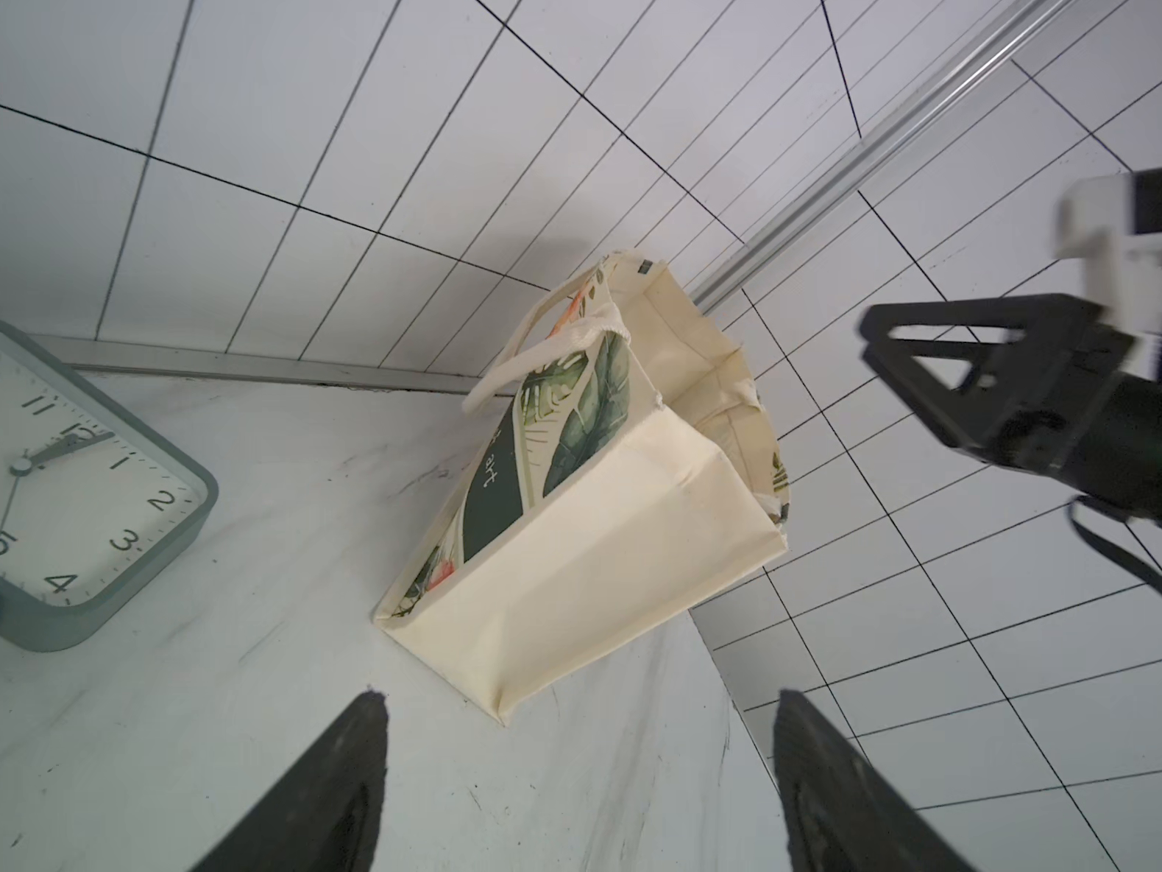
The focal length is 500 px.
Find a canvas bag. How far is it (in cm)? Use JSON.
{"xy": [604, 556], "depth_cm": 31.5}
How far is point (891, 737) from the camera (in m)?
0.574
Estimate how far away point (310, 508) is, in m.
0.367
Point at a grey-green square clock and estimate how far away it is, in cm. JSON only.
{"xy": [14, 479], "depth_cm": 23.5}
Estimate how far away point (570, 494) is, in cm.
28.5
